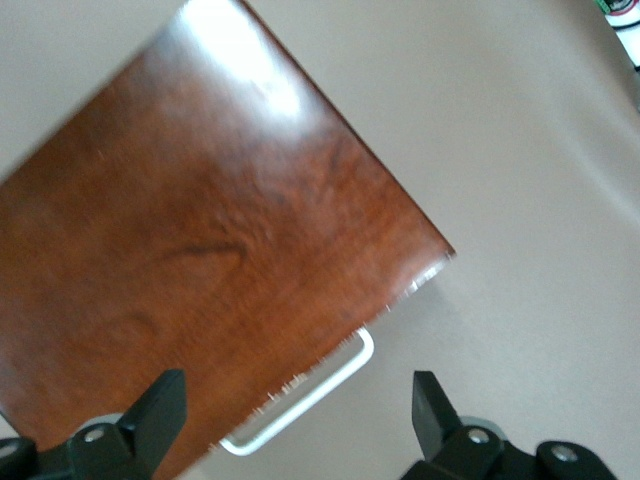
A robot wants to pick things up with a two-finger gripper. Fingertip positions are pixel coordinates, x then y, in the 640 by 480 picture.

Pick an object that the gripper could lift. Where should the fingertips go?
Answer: [[301, 375], [324, 398]]

